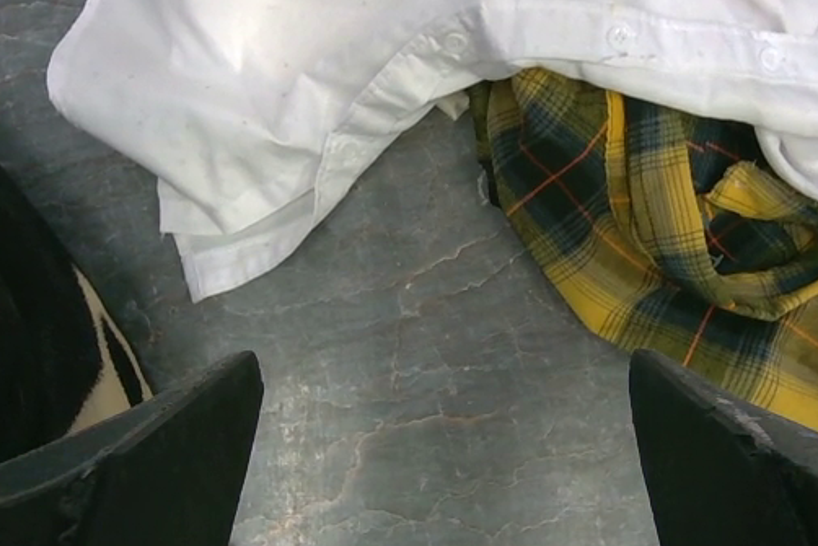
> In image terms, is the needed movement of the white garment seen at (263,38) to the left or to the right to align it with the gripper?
Right
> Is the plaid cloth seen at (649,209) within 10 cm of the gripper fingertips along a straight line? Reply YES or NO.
NO
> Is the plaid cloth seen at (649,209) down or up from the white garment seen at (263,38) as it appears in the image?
Down
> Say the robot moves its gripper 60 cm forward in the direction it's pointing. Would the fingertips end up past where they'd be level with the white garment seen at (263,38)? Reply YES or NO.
YES
